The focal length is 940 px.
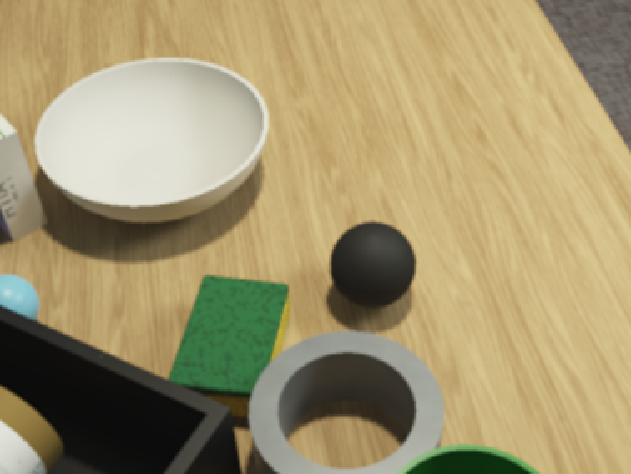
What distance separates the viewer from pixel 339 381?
1.841ft

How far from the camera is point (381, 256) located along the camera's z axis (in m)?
0.59

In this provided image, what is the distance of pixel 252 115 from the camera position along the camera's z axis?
71.8 cm

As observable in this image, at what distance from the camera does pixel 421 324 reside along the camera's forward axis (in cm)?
61.4

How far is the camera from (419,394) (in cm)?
51.9

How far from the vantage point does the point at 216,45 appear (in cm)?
84.1

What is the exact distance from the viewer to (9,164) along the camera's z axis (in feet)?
2.10

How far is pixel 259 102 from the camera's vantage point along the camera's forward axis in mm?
704
